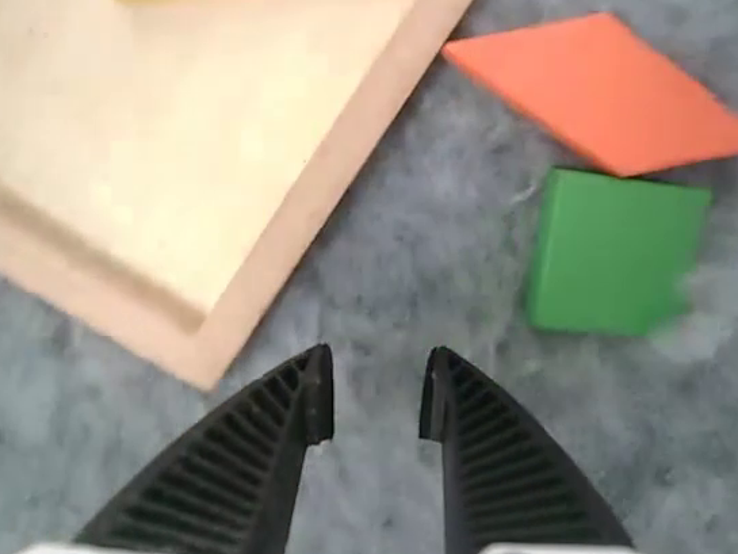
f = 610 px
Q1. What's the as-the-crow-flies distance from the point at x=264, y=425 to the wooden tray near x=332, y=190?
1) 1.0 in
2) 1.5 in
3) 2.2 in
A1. 3)

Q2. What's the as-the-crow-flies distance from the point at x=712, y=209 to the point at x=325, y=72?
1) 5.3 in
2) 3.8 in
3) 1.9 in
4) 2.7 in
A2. 2)

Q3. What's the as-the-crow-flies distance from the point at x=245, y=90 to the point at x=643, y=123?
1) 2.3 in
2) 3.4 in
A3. 2)

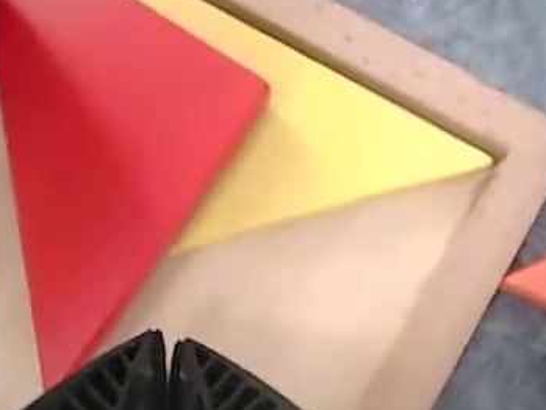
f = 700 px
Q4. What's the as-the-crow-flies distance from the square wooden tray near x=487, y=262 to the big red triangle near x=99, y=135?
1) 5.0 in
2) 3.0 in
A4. 2)

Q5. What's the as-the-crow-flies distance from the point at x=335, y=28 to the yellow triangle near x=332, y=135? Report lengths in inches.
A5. 0.8 in

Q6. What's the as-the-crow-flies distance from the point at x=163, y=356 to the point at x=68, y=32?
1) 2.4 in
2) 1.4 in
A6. 1)

